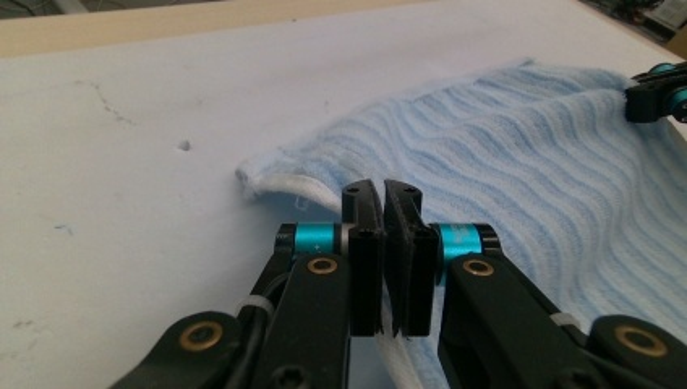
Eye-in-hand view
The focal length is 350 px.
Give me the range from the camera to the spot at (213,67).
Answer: The spot at (213,67) sits about 21.0 cm away.
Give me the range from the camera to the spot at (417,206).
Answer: The spot at (417,206) sits about 9.5 cm away.
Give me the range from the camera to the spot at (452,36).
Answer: The spot at (452,36) sits about 30.8 cm away.
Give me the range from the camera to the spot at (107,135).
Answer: The spot at (107,135) sits about 16.2 cm away.
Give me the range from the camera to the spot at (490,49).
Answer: The spot at (490,49) sits about 30.9 cm away.
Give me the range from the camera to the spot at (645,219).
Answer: The spot at (645,219) sits about 20.3 cm away.
